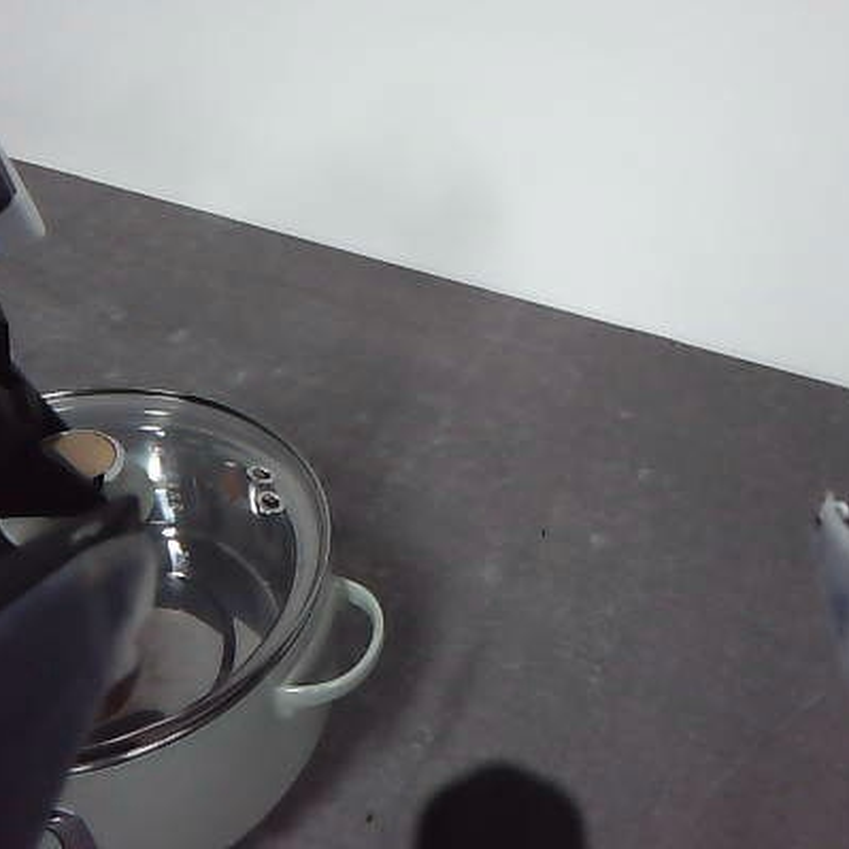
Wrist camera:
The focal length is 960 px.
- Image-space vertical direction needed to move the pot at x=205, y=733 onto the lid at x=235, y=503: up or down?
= up
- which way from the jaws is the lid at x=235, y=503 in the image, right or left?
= left
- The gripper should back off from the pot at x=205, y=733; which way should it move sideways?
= right
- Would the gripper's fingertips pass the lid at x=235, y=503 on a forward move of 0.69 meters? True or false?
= True.
